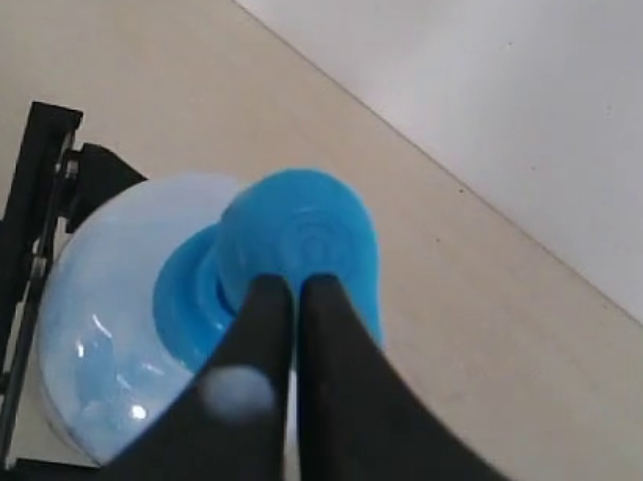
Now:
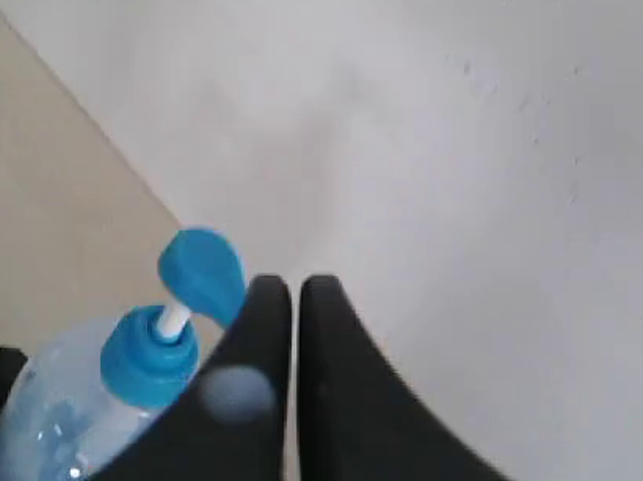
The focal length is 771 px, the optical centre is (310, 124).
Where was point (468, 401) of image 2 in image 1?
[592, 115]
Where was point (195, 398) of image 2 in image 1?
on the gripper
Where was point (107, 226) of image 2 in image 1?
[153, 7]
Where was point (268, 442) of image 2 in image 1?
on the gripper
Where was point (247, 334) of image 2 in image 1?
on the gripper
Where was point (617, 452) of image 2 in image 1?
out of view
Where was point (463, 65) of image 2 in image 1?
out of view
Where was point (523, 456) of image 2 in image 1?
out of view
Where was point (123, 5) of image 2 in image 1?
out of view
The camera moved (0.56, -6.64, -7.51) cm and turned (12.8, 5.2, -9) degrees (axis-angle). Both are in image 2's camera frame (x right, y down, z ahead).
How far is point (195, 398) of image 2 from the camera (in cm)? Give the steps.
Match in image 1: it moves with the camera, so can't triangulate
Depth by eye ≈ 8.1 cm
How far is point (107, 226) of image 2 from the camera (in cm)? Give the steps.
Match in image 1: (153, 7)
Lens distortion: small
With the camera's turn undone = (153, 7) rotated by (-12.8, -5.2, 9) degrees = (88, 150)
Disparity in y = 150 − 226 = -76 px
Pixels from centre = 150 − 124 = 26 px
Depth = (focal length × move down − pixels from centre × move ahead) / disparity = (771 × (-6.64) − 26 × (-7.51)) / (-76) = (-5119.44 − (-195.26)) / (-76) = -4924.18 / (-76) = 64.8 cm
